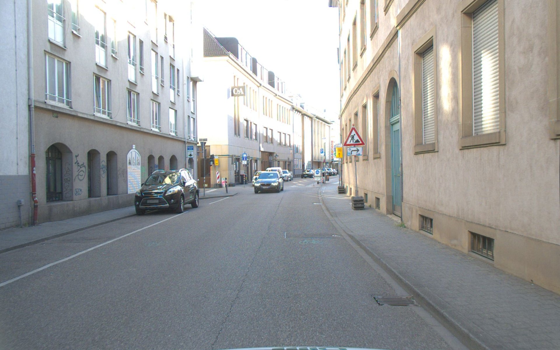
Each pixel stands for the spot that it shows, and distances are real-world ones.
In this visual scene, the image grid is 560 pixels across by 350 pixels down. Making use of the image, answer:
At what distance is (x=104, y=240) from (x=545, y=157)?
962 centimetres

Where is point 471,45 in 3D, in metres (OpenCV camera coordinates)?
(3.20, -2.07, 8.07)

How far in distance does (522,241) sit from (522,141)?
4.14 ft

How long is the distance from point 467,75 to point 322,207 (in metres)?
12.5

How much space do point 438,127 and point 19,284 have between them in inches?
307

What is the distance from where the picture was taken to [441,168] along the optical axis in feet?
30.7

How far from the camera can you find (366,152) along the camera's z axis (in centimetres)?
2020

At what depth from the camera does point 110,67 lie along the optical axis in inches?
778

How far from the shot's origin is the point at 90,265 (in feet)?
27.3

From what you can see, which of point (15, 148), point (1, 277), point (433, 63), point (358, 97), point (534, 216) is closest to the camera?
point (534, 216)

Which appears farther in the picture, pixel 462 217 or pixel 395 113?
pixel 395 113

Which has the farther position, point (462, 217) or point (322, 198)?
point (322, 198)

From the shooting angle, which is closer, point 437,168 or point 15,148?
point 437,168

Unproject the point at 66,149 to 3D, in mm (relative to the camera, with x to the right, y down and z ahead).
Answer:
(-7538, -744, 16308)

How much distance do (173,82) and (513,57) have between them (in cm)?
2575

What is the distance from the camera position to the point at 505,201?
6738mm

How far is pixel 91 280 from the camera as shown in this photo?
6.95 meters

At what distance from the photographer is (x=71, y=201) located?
16.2 metres

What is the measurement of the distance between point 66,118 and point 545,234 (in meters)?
15.0

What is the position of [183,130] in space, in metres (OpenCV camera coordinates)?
(-6.74, -2.64, 31.44)

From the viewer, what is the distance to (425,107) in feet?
35.6

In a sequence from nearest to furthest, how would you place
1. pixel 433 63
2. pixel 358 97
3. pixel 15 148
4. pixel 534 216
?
pixel 534 216 → pixel 433 63 → pixel 15 148 → pixel 358 97

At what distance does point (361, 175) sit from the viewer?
21270 mm
